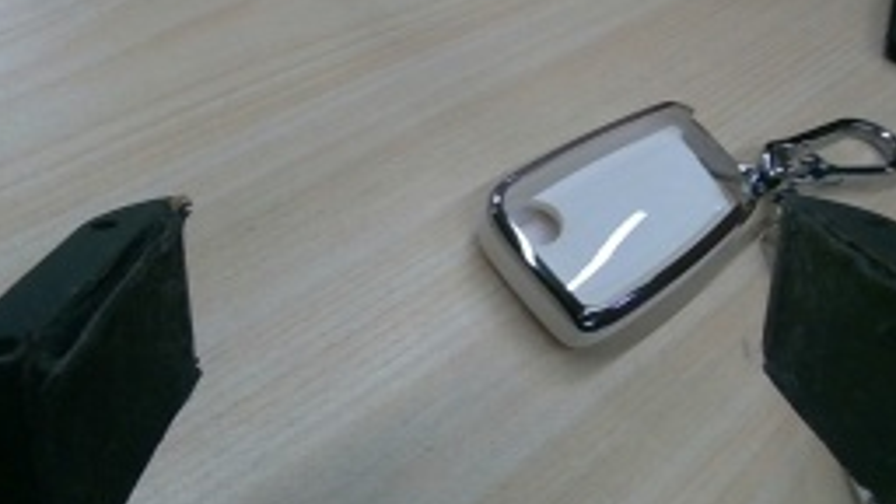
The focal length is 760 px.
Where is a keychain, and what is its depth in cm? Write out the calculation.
Location: (624, 215)
Opposite edges: (645, 108), (727, 259)
Span in pixels = √((727 − 645)² + (259 − 108)²) = 172 px
True span ≈ 4.3 cm
Distance from the camera = focal length × true span / span in pixels = 760 × 4.3 / 172 = 19.0 cm
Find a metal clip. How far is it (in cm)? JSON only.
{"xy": [789, 166], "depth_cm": 19.7}
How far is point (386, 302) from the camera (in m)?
0.17
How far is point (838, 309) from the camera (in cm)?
8.2
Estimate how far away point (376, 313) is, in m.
0.16
